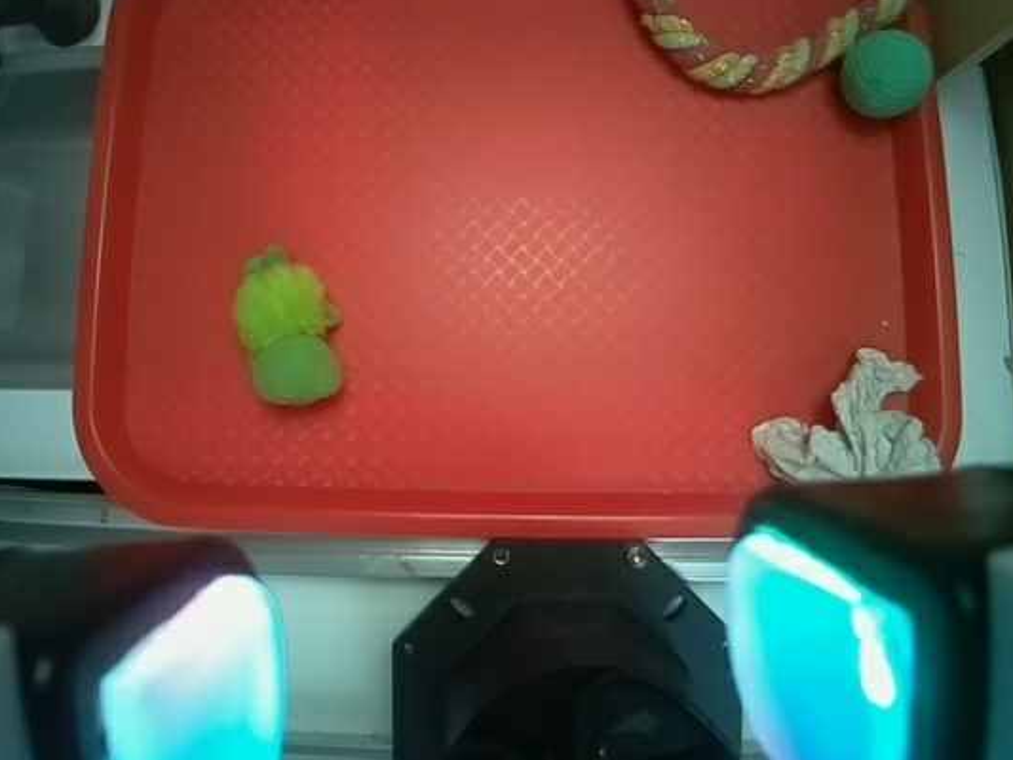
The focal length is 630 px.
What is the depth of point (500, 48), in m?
0.311
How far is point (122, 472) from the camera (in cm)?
27.9
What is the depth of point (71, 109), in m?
0.307
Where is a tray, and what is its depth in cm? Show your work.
Position in the image: (506, 502)
Edge pixels: (86, 225), (947, 225)
Apparent size = 947 − 86 = 861 px
Actual size ≈ 41.4 cm
Distance = focal length × actual size / apparent size = 630 × 41.4 / 861 = 30.3 cm
